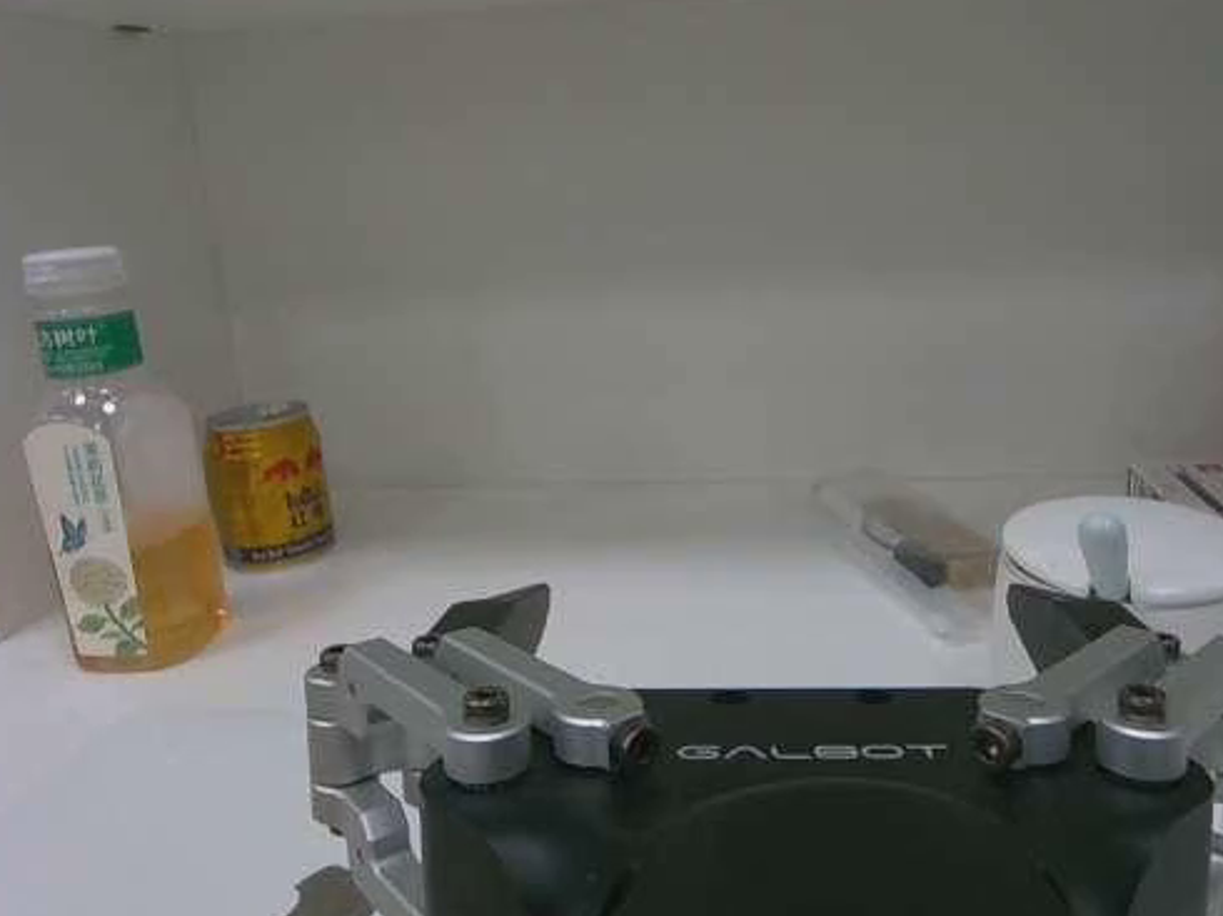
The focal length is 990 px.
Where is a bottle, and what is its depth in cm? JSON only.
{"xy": [106, 465], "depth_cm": 44.9}
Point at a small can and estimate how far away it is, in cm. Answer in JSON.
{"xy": [270, 485], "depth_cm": 57.5}
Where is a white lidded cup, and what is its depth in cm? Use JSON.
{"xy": [1126, 570], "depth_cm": 29.6}
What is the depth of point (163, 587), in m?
0.474
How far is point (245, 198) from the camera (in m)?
0.686
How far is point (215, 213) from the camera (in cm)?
69.1
